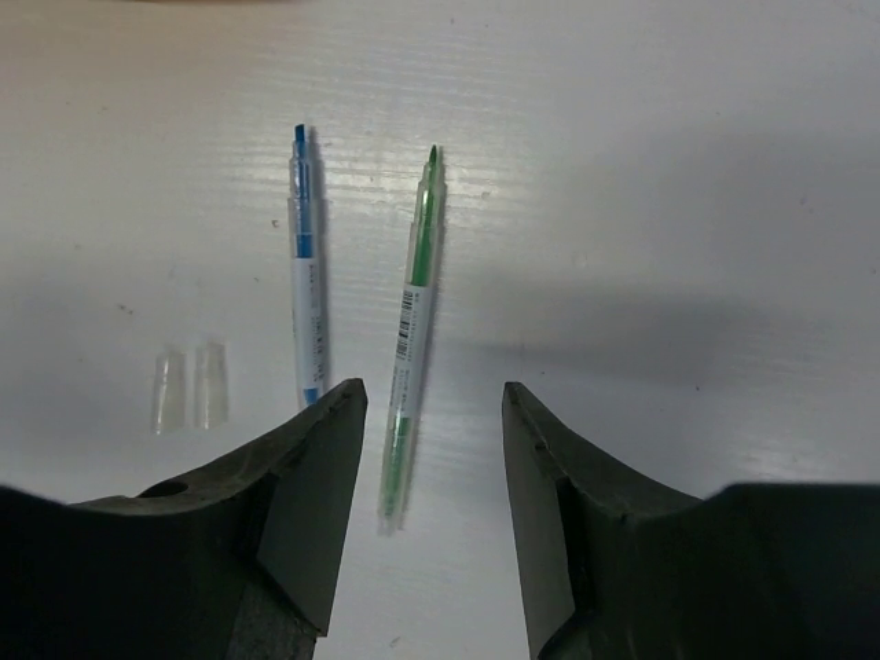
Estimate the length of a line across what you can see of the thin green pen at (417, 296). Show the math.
Physical size ≈ 14.7 cm
Edges: (389, 533), (436, 147)
Size in the image = √((436 − 389)² + (533 − 147)²) = 389 px
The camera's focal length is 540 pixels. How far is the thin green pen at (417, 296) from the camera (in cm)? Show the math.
Distance from the camera = focal length × physical size ÷ size in the image = 540 × 14.7 ÷ 389 = 20.4 cm
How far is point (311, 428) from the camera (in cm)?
10.5
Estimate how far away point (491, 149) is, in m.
0.174
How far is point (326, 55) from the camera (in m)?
0.178
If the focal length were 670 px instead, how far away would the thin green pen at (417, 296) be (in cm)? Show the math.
Distance from the camera = focal length × physical size ÷ size in the image = 670 × 14.7 ÷ 389 = 25.3 cm
